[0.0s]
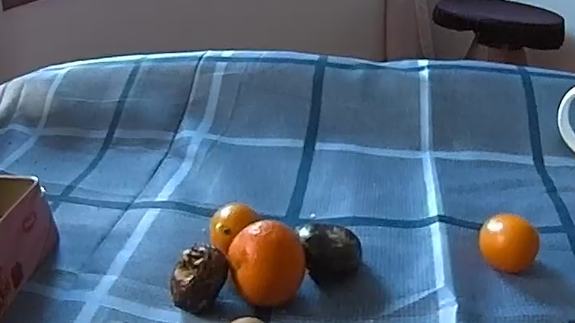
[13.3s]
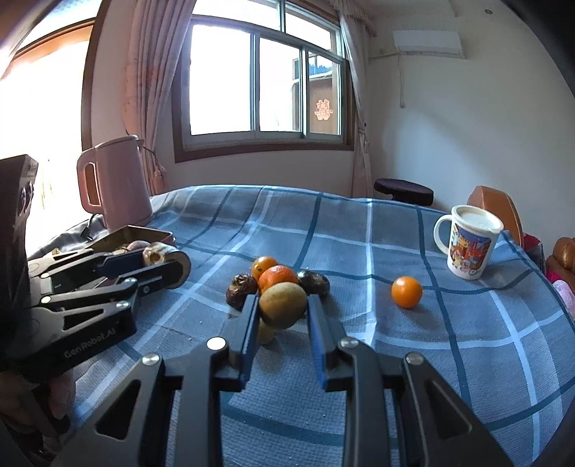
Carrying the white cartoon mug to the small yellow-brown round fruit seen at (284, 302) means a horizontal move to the left in the frame.
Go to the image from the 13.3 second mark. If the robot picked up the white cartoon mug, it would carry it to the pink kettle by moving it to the left in the frame.
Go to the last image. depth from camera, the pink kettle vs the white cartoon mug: farther
